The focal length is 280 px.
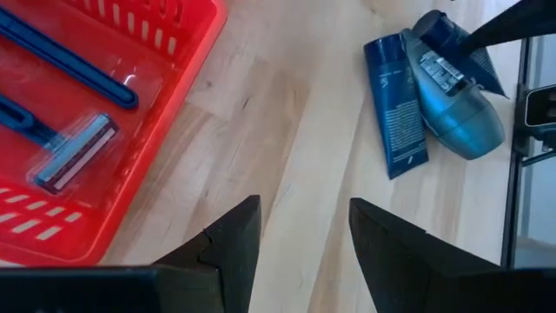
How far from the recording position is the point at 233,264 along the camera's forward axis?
67 mm

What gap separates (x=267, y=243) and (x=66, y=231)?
101 millimetres

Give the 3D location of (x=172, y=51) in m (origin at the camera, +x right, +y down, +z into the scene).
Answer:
(-0.057, -0.057, 0.149)

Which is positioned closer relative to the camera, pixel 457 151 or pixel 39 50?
pixel 39 50

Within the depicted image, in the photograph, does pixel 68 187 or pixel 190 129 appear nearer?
pixel 68 187

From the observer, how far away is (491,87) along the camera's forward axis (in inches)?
9.65

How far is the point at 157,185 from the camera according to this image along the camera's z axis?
150 mm

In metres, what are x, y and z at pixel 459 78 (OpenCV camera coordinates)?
(0.134, -0.060, 0.209)

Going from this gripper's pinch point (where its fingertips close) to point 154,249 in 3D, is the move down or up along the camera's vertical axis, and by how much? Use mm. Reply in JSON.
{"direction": "down", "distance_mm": 28}

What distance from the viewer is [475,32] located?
0.22 meters

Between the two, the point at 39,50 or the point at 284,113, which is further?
the point at 284,113

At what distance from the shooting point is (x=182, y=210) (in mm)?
154

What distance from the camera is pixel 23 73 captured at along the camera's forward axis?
0.424ft

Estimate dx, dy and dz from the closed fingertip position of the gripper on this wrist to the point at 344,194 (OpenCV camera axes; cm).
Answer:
(3.5, 0.6, 8.9)

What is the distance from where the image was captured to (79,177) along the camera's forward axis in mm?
131

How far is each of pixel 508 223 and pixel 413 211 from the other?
0.414 feet

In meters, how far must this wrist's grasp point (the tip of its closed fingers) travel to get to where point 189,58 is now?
0.08

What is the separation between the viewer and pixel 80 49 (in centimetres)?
14.0

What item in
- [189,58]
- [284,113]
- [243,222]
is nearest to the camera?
[243,222]

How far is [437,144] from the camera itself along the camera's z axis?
24.3 cm

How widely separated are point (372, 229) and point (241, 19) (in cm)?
15.7

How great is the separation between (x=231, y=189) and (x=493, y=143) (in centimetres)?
19.7

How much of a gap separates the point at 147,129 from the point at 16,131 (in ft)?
0.20

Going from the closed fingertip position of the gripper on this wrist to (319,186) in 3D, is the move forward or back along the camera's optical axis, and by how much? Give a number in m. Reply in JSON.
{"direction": "forward", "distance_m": 0.081}

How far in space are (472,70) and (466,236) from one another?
145mm

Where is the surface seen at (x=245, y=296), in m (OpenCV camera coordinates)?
(-0.010, 0.040, 0.082)

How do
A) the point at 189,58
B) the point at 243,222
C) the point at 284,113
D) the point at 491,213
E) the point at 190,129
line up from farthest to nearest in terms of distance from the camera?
the point at 491,213
the point at 284,113
the point at 190,129
the point at 189,58
the point at 243,222
